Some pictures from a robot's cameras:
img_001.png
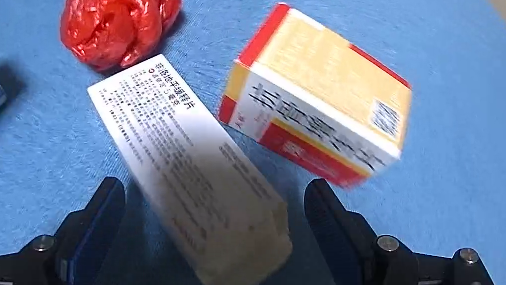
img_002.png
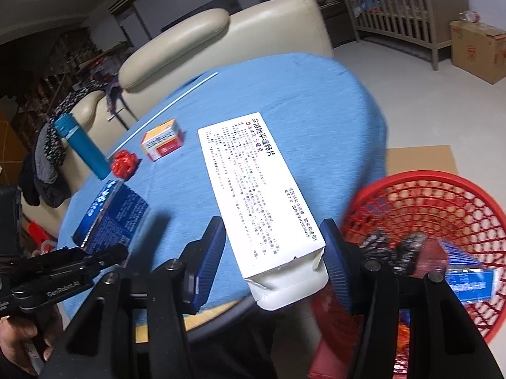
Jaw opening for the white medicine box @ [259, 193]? 4.3 cm.
